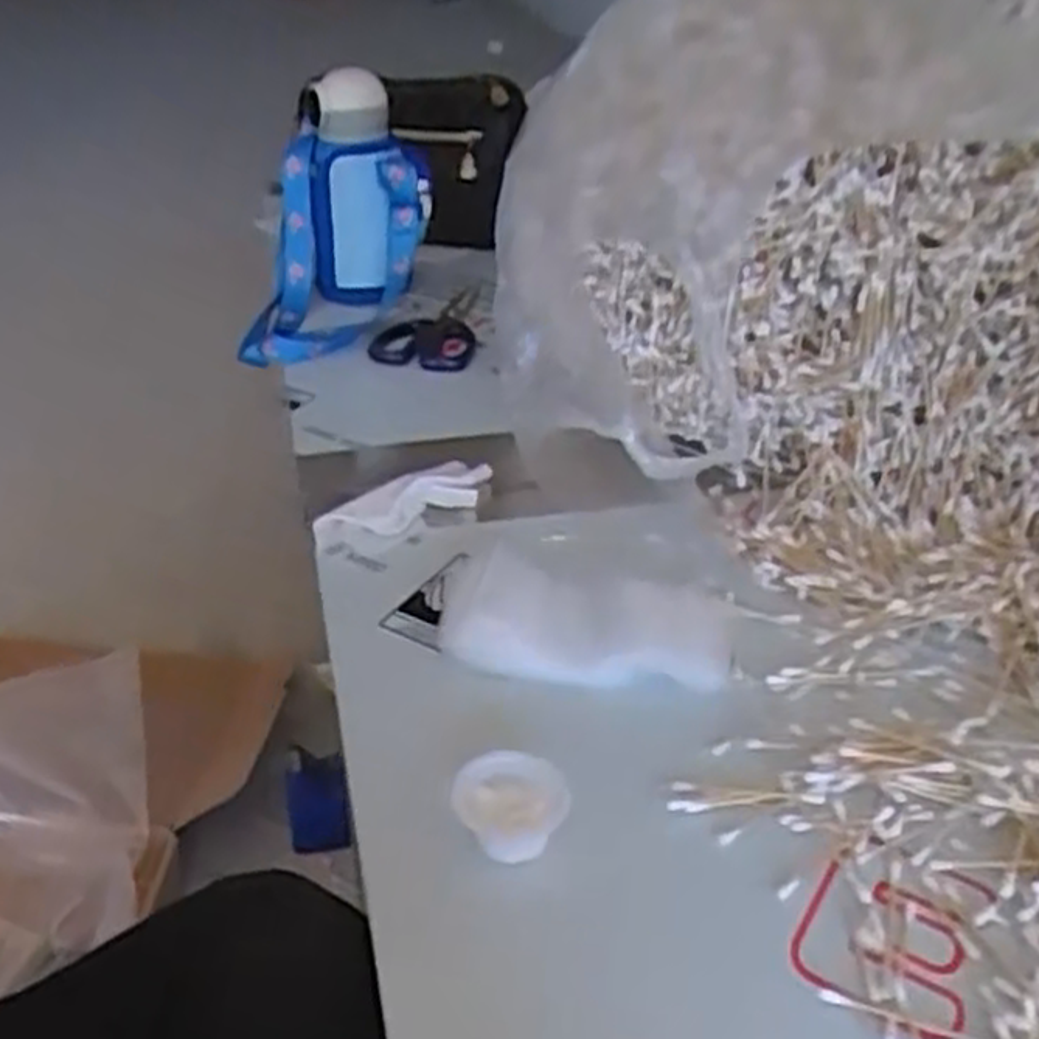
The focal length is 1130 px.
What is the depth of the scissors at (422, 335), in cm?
105.9
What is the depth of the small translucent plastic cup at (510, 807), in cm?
54.5
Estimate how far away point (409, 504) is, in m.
0.778
